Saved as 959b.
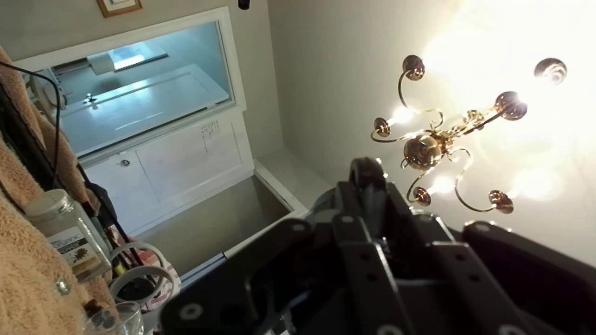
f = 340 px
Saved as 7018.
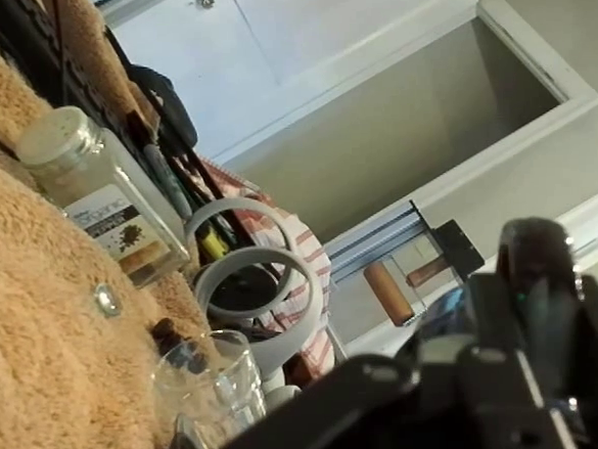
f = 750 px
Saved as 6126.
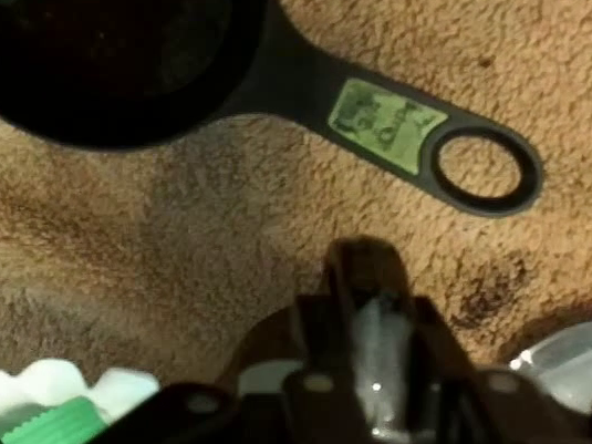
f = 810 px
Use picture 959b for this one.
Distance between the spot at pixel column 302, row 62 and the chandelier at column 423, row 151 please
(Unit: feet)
9
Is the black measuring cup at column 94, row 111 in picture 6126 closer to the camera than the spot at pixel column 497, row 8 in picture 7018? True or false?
True.
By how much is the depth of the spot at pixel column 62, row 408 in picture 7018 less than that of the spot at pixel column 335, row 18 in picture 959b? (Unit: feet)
9
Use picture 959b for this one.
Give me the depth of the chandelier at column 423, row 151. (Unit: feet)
4
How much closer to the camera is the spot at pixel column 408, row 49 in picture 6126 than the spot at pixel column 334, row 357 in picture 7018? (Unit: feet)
3
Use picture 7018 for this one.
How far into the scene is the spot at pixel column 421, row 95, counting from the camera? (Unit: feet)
14
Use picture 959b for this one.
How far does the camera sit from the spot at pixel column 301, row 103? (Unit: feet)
13
